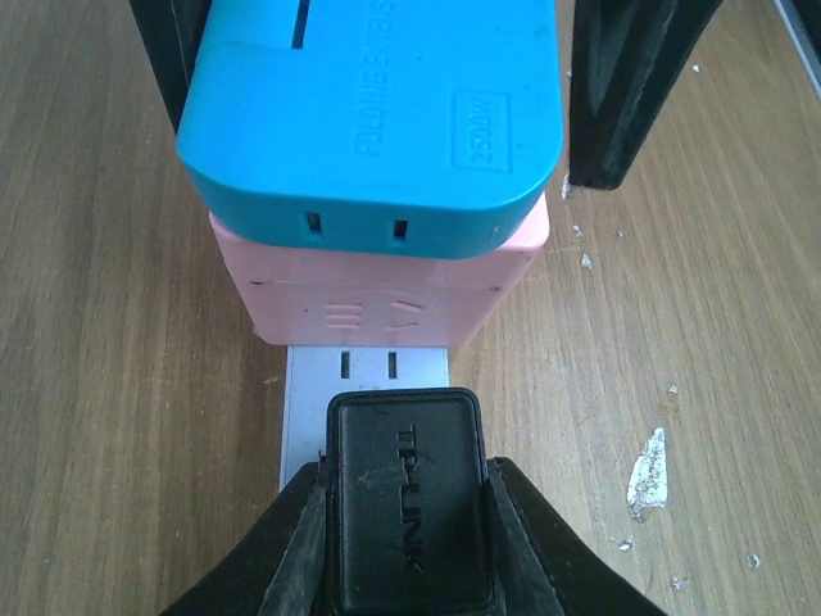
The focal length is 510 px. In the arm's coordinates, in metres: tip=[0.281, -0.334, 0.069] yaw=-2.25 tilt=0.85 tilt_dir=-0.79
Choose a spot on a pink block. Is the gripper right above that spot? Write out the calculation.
Pink block: at (305, 295)
Spot straight below the gripper: (412, 494)
Gap right in the picture ≈ -0.022 m
Gap up in the picture ≈ 0.037 m
Picture right, in the arm's axes = (cos(yaw), sin(yaw)) = (cos(-2.25), sin(-2.25)) = (-0.628, -0.778)
Picture up, in the arm's axes = (-sin(yaw), cos(yaw)) = (0.778, -0.628)
Move = gap right × picture right + gap up × picture up = -0.022 × (-0.628, -0.778) + 0.037 × (0.778, -0.628) = (0.043, -0.006) m
Target = tip + move = (0.281, -0.334) + (0.043, -0.006) = (0.324, -0.340) m
Length of the move = √(0.043² + (-0.006)²) = 0.043 m
Lined up (within 0.02 m)? 0.043 ≥ 0.02, so no
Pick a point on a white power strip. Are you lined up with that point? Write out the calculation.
White power strip: at (323, 372)
Spot straight below the gripper: (412, 494)
Gap right in the picture ≈ -0.020 m
Gap up in the picture ≈ 0.031 m
Picture right, in the arm's axes = (cos(yaw), sin(yaw)) = (cos(-2.25), sin(-2.25)) = (-0.628, -0.778)
Picture up, in the arm's axes = (-sin(yaw), cos(yaw)) = (0.778, -0.628)
Move = gap right × picture right + gap up × picture up = -0.020 × (-0.628, -0.778) + 0.031 × (0.778, -0.628) = (0.037, -0.004) m
Target = tip + move = (0.281, -0.334) + (0.037, -0.004) = (0.318, -0.338) m
Length of the move = √(0.037² + (-0.004)²) = 0.037 m
Lined up (within 0.02 m)? 0.037 ≥ 0.02, so no
